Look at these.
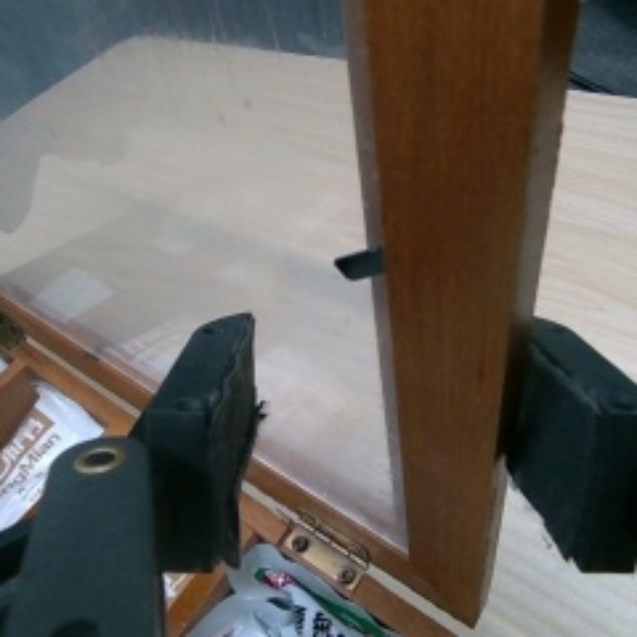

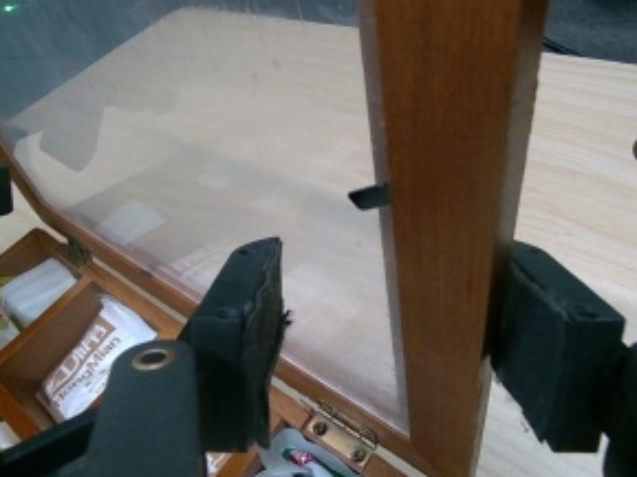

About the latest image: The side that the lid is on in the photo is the left.
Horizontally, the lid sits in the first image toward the left.
